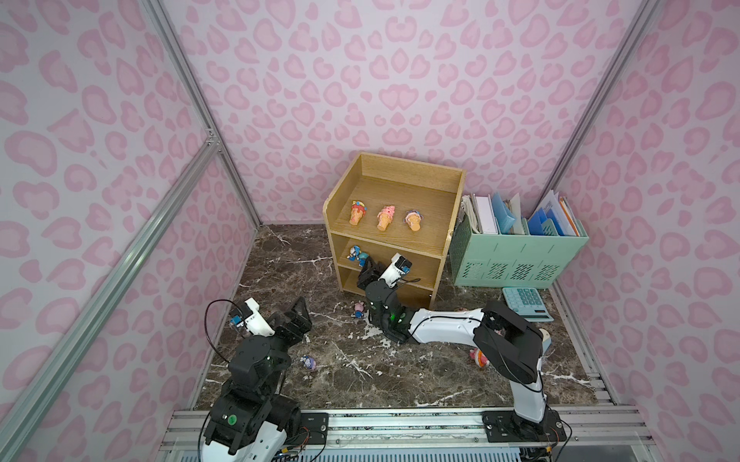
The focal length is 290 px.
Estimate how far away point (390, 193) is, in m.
0.868
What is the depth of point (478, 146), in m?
1.016
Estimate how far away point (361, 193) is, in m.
0.867
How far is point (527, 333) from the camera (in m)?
0.525
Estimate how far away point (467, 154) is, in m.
1.040
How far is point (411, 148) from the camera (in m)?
1.026
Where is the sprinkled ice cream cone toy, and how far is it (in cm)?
(359, 210), 77.2 cm
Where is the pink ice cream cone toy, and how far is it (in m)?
(384, 217), 0.757 m
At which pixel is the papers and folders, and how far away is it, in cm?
(490, 214), 88.1 cm
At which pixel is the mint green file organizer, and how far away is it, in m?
(478, 259), 0.909 m
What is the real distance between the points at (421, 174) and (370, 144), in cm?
27.2
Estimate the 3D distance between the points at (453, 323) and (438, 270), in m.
0.206
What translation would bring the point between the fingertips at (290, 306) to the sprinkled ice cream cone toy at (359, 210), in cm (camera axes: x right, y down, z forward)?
16.3, -24.5, 6.6
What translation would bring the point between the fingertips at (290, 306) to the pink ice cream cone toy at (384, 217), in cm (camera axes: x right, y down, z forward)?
23.1, -22.4, 5.0
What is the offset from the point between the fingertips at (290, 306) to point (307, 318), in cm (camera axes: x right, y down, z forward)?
5.9, 1.3, -6.7
